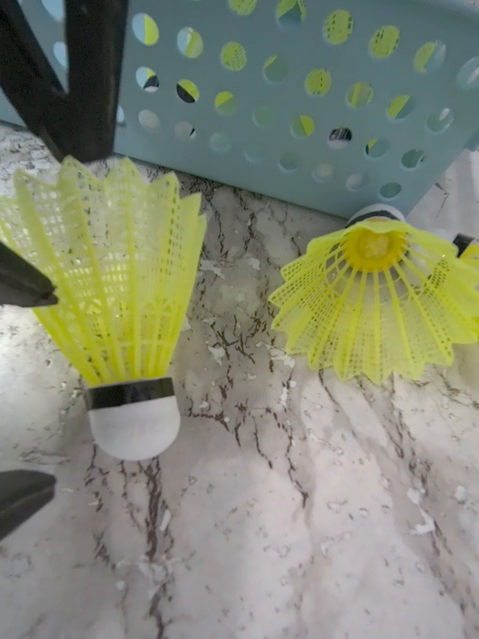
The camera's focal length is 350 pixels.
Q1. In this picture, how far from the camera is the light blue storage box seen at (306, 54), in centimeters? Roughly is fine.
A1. approx. 13 centimetres

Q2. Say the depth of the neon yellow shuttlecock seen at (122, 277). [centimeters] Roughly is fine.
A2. approx. 10 centimetres

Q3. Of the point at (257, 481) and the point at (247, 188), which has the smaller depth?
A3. the point at (257, 481)

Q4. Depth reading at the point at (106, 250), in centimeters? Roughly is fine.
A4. approx. 10 centimetres

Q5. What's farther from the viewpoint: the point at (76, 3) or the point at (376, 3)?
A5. the point at (376, 3)

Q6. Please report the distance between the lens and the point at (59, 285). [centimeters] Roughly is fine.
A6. approx. 10 centimetres

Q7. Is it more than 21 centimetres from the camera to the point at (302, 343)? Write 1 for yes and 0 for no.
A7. 0

